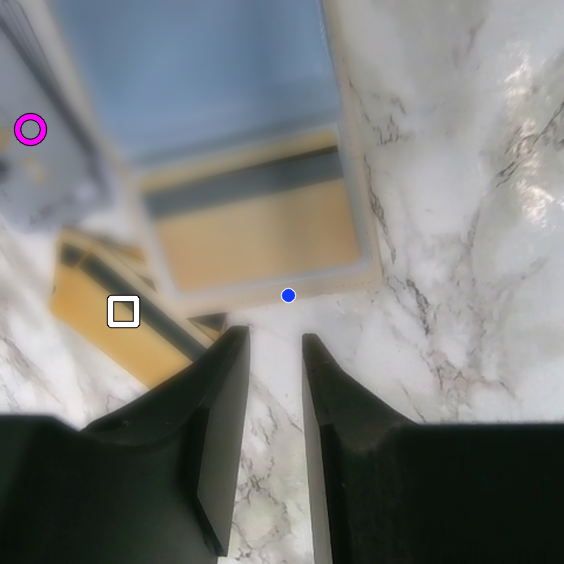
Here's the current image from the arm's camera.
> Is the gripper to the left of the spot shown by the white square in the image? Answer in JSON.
{"value": false}
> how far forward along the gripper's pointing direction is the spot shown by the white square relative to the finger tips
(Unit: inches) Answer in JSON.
{"value_in": 2.2}
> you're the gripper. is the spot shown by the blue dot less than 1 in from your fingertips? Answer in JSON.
{"value": false}
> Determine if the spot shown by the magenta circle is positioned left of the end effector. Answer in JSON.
{"value": true}
